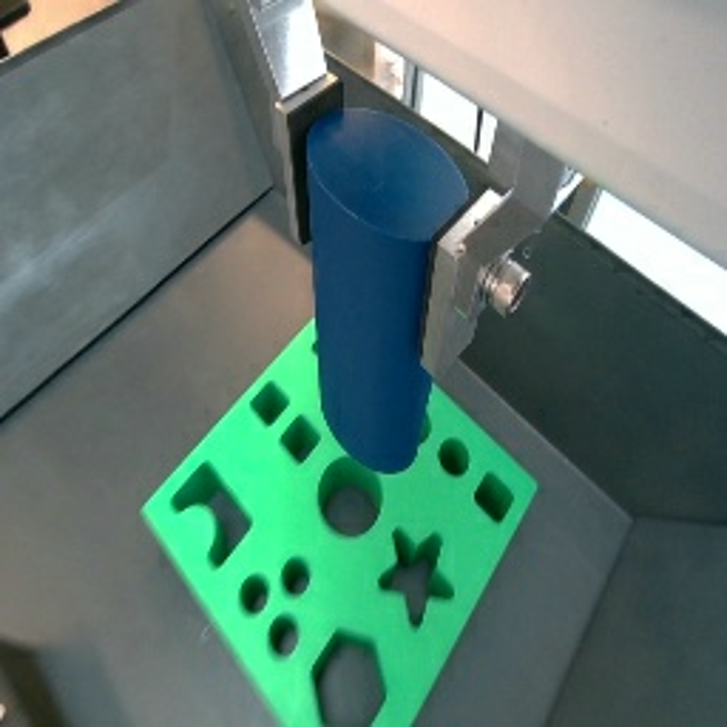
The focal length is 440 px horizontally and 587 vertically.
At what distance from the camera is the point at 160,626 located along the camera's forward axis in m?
0.362

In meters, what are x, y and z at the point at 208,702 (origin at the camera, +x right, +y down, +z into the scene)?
(-0.114, 0.198, 0.340)

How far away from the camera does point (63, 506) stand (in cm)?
40.2

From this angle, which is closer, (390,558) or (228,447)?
(390,558)

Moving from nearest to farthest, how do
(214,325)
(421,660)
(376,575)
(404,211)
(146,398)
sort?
(404,211), (421,660), (376,575), (146,398), (214,325)

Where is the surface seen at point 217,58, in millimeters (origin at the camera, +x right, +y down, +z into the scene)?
(-169, -281, 539)

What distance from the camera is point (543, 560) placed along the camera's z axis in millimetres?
388

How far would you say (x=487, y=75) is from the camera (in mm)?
74

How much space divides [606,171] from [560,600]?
37.8 cm

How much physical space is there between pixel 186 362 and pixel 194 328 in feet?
0.110

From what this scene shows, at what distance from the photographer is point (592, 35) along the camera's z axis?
0.061 metres

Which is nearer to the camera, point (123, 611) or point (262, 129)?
point (123, 611)

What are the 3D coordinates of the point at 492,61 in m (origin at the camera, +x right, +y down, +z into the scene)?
(0.023, -0.037, 0.073)

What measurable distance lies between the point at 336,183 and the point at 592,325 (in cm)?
31.7

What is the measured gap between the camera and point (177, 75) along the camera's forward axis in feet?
1.691

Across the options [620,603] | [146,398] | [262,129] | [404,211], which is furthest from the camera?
[262,129]

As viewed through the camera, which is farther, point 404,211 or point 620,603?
point 620,603

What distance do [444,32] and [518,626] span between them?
37.5cm

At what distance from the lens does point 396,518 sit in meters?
0.352

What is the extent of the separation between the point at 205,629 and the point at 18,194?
1.209 feet

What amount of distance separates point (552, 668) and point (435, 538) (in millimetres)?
123

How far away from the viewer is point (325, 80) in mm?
139

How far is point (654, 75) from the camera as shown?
0.191ft
